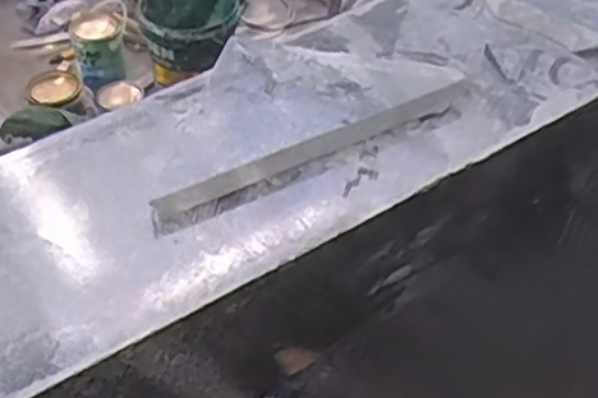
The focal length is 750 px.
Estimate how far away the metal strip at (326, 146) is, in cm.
53.2
